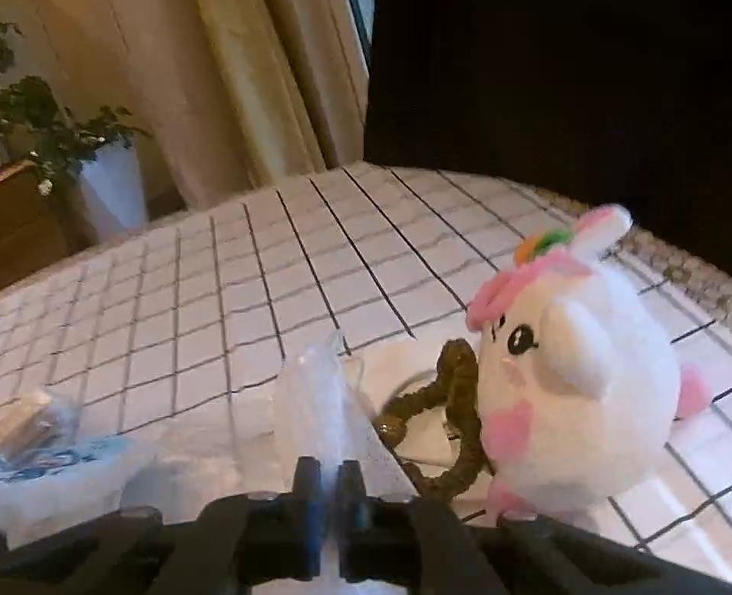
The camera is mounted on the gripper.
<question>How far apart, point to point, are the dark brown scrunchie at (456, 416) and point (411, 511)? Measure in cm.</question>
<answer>A straight line from the dark brown scrunchie at (456, 416) to point (411, 511) would be 15.9 cm long.</answer>
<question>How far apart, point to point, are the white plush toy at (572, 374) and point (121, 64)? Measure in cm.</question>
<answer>A straight line from the white plush toy at (572, 374) to point (121, 64) would be 168.4 cm long.</answer>
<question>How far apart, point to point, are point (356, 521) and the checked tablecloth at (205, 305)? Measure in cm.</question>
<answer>A straight line from point (356, 521) to the checked tablecloth at (205, 305) would be 36.0 cm long.</answer>
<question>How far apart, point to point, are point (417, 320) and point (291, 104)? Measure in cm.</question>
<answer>A straight line from point (417, 320) to point (291, 104) would be 126.6 cm long.</answer>
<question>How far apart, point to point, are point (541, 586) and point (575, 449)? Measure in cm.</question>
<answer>A straight line from point (541, 586) to point (575, 449) would be 13.4 cm long.</answer>
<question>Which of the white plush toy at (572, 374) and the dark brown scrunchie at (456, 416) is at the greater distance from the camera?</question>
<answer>Of the pair the white plush toy at (572, 374) and the dark brown scrunchie at (456, 416), the one farther out is the dark brown scrunchie.</answer>
